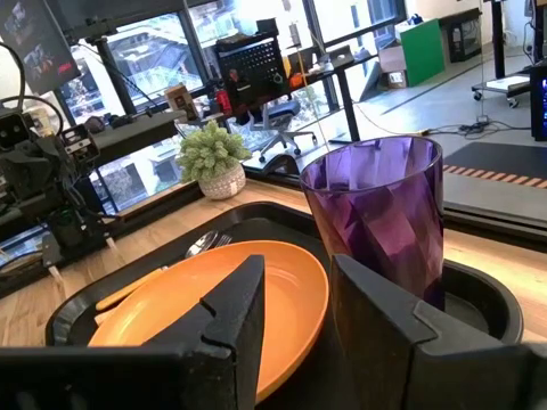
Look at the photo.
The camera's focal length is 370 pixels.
Which has more distance from the camera: pixel <482, 191> or pixel <349, 112>?
Answer:
pixel <349, 112>
I'm wondering how far pixel <521, 72> is from pixel <482, 191>. Roughly is fine.
Answer:
2.2 m
Can you tell how far pixel <521, 72> is from the camera? Roughly is fine.
Answer:
3.5 m
How far do you reckon pixel <435, 257> is from pixel <125, 90>? Roughly is fine.
Answer:
1.5 m
Estimate how far from the lens pixel <426, 37> is. Roughly is fine.
Answer:
4.9 m
How far is pixel <245, 388> from pixel <426, 37>? Roughly is fine.
Answer:
5.8 m
Of pixel <245, 388> and pixel <435, 257>, which one is farther from the camera?
Answer:
pixel <435, 257>
